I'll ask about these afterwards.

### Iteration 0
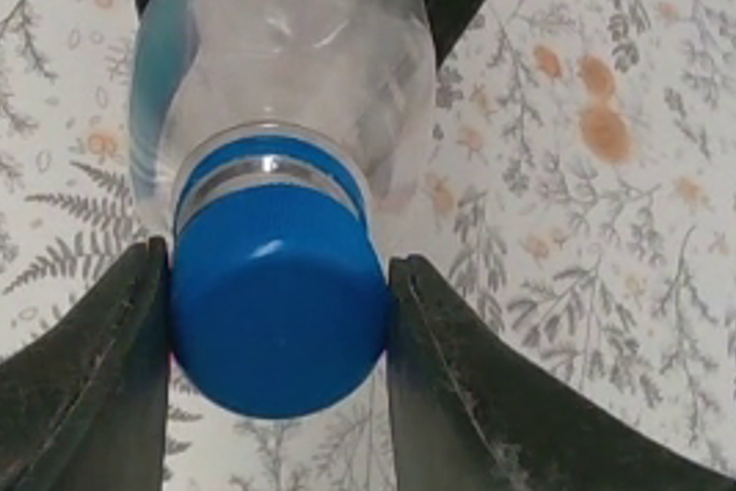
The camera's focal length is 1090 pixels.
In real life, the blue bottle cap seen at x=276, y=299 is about 4.1 centimeters long.
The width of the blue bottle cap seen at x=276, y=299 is 2.7 centimeters.

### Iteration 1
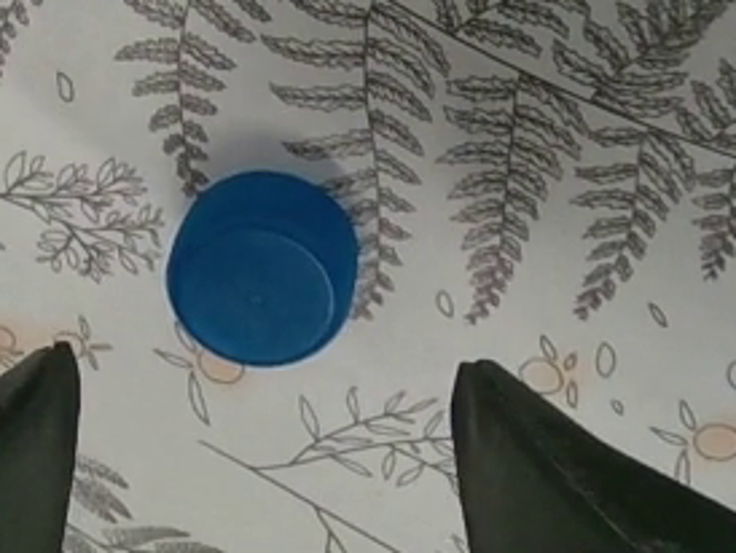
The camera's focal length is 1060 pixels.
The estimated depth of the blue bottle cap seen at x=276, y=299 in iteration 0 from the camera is 13.8 centimeters.
